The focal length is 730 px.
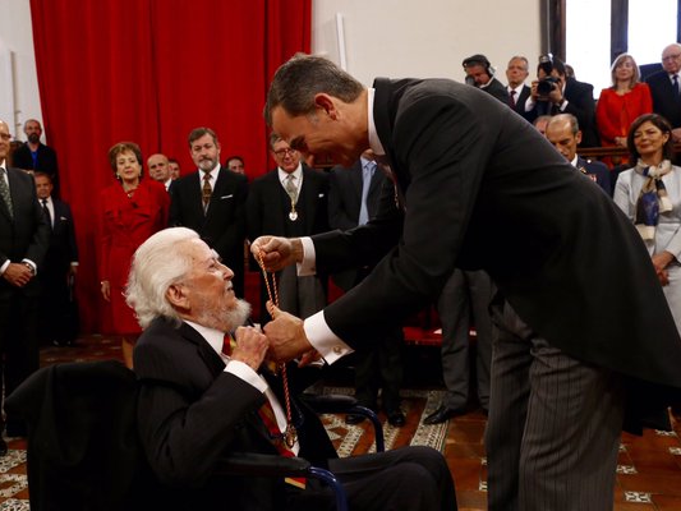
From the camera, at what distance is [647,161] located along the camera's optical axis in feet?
13.3

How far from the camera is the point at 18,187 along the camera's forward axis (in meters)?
3.87

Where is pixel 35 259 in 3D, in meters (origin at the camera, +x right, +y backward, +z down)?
(-1.62, -3.85, 0.02)

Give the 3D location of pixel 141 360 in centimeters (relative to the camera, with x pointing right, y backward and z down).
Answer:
(-46, -167, 24)

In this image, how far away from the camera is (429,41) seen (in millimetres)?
6910

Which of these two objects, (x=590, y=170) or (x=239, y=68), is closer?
(x=590, y=170)

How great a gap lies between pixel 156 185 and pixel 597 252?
149 inches

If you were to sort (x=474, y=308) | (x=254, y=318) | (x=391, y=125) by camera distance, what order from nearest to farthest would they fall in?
1. (x=391, y=125)
2. (x=474, y=308)
3. (x=254, y=318)

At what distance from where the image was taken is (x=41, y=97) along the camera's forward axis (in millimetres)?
7537

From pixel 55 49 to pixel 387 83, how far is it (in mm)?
6899

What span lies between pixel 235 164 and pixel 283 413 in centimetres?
463

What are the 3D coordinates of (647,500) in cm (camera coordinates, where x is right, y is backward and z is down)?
(121, -290, 97)

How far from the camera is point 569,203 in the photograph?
4.78 feet

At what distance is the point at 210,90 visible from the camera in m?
7.22

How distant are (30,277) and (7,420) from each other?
32.5 inches

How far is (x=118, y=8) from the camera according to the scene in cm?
724

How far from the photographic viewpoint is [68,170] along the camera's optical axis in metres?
7.58

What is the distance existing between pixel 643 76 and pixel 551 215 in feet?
20.1

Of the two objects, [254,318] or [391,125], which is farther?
[254,318]

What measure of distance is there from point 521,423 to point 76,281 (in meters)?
6.31

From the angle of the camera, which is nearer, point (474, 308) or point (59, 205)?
point (474, 308)

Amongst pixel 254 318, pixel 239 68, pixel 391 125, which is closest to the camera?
pixel 391 125

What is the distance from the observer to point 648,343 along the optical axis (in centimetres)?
145
